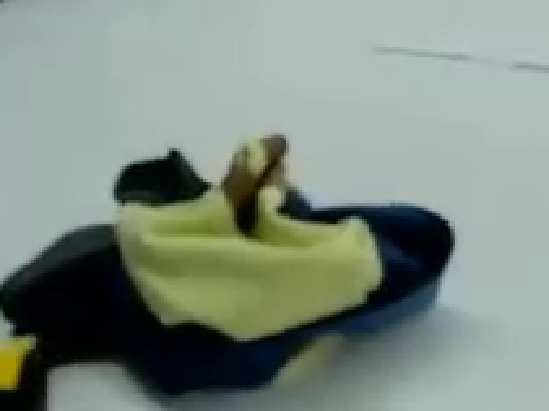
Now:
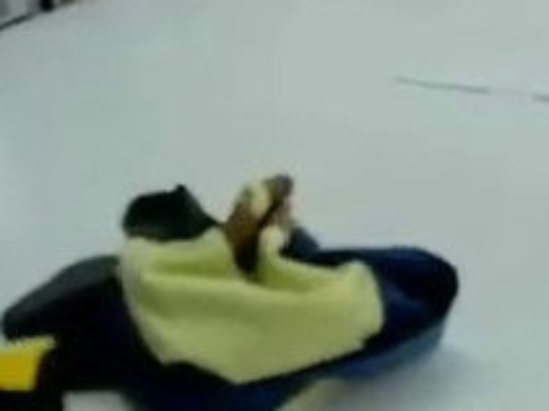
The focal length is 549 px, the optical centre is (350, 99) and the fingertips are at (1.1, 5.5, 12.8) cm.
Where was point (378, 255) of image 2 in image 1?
[375, 213]
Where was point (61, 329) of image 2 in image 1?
[58, 299]
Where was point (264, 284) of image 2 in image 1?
[264, 242]
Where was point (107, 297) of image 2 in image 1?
[107, 264]
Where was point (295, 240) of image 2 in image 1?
[290, 201]
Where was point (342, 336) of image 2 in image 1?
[344, 291]
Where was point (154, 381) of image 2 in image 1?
[156, 346]
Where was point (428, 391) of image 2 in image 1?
[425, 348]
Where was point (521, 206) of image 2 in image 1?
[507, 169]
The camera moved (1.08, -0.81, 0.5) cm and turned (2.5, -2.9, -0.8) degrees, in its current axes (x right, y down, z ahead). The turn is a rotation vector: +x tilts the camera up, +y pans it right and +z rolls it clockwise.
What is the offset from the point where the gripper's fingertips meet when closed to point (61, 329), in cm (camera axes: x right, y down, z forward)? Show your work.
Match in image 1: (58, 299)
Lens distortion: too large to triangulate
Estimated depth ≈ 25.6 cm
Right of the camera ≈ -16.1 cm
Down from the camera ≈ 12.8 cm
Offset = (right, down, depth) − fingertips = (-16.1, 12.8, 25.6) − (1.1, 5.5, 12.8) = (-17.2, 7.3, 12.8) cm
Is that point where the fingertips would close? no
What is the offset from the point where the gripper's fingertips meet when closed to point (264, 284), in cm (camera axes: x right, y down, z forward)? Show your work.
Match in image 1: (264, 242)
Lens distortion: small
Without the rotation = (264, 242) rotated by (-2.5, 2.9, 0.8) degrees = (289, 266)
Shift in x = 289 − 264 = 25 px
Pixels from centre = 289 − 350 = -61 px
Depth = (focal length × move right − pixels from centre × move ahead) / shift = (549 × 1.08 − (-61) × 0.5) / 25 = (592.92 − (-30.5)) / 25 = 623.42 / 25 = 24.9 cm
Right of the camera ≈ -4.1 cm
Down from the camera ≈ 8.9 cm
Offset = (right, down, depth) − fingertips = (-4.1, 8.9, 24.9) − (1.1, 5.5, 12.8) = (-5.2, 3.4, 12.1) cm
Is that point where the fingertips would close? no
